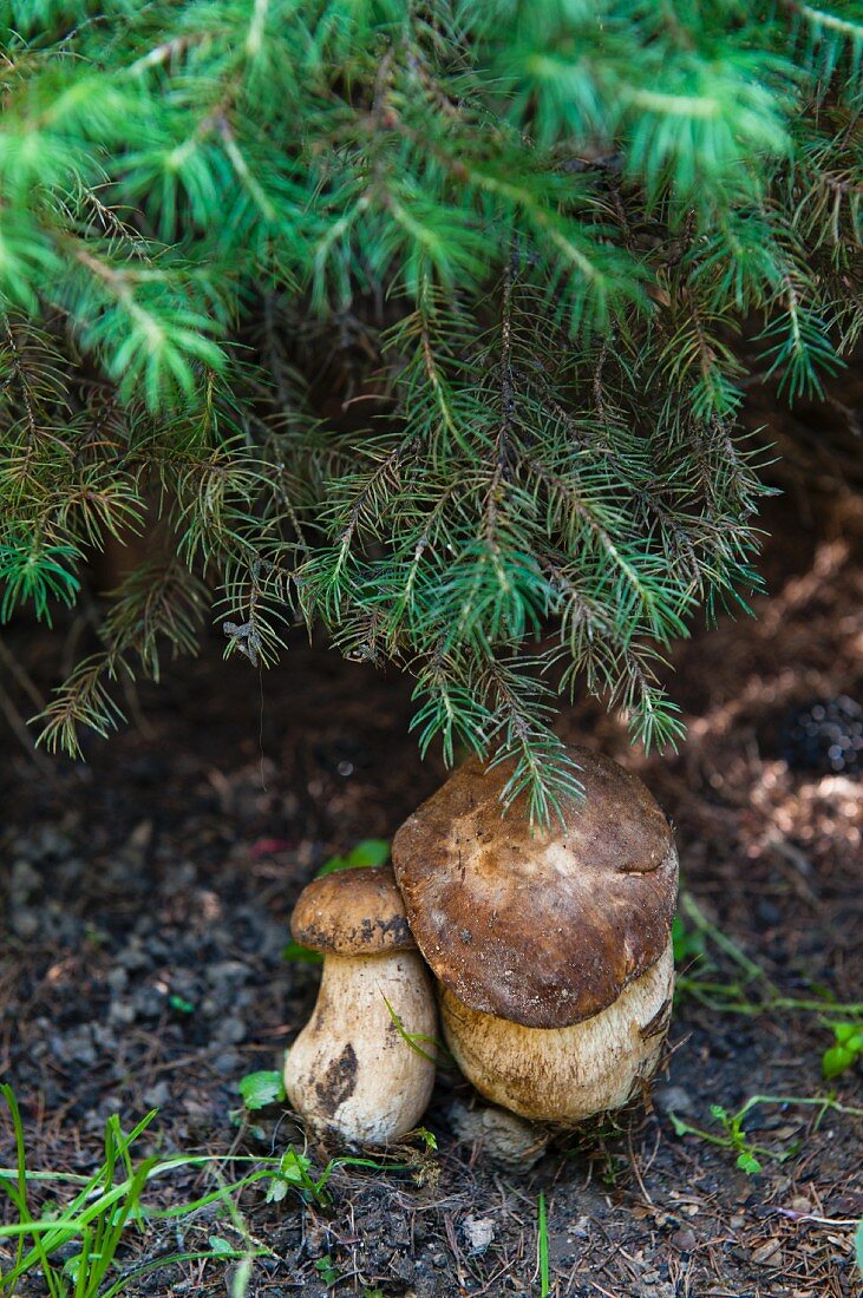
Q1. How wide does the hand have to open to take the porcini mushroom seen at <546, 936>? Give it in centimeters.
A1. 9.1 centimeters wide.

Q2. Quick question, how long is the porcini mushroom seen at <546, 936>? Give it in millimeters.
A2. It comes to about 130 millimeters.

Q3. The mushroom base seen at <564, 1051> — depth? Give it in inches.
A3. 19.8 inches, roughly.

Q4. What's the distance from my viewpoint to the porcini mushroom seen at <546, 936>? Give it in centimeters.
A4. Estimated at 48.3 centimeters.

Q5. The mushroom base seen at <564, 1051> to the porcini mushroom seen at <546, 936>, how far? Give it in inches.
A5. That's roughly 2.0 inches.

